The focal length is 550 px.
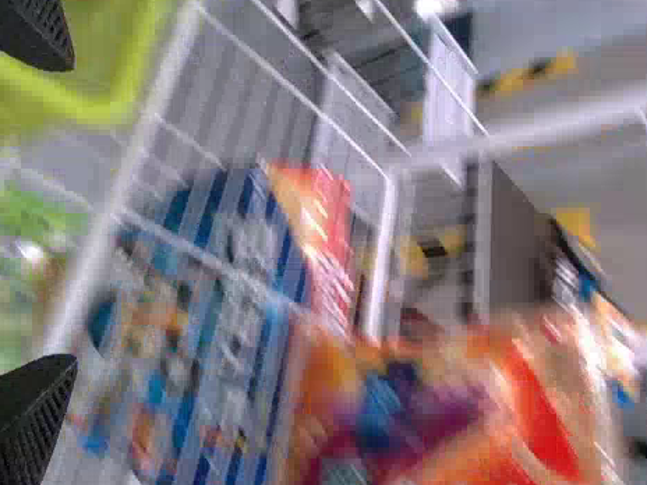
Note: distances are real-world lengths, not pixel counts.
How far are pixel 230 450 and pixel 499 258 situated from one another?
0.893m

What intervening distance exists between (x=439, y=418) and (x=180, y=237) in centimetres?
26.9

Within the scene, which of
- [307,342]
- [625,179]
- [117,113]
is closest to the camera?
[117,113]

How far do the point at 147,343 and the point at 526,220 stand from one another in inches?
43.05

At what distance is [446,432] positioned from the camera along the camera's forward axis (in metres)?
0.309

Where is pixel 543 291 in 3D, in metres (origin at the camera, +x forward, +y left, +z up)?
(1.295, -0.503, -0.112)

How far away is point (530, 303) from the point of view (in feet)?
4.082

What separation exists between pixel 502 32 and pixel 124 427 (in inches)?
79.37

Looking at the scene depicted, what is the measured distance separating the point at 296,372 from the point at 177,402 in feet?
0.310

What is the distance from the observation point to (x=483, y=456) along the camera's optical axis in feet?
0.977

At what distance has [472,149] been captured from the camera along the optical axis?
19.08 inches

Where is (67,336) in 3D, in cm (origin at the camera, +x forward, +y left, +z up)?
(27.3, 12.9, -4.8)

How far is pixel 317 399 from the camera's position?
0.356 meters

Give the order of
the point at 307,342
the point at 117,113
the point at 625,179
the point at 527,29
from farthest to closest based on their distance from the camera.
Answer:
the point at 527,29 → the point at 625,179 → the point at 307,342 → the point at 117,113

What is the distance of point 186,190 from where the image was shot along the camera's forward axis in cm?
51.2

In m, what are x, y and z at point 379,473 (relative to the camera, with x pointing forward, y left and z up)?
(0.310, -0.031, -0.127)

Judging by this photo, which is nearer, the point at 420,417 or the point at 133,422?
the point at 420,417

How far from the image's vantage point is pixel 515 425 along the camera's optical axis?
0.993ft

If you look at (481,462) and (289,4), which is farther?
(289,4)

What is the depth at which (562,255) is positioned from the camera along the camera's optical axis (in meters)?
1.356

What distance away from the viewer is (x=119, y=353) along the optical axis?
43.7 cm

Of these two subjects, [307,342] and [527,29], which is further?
[527,29]

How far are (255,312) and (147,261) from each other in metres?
0.114
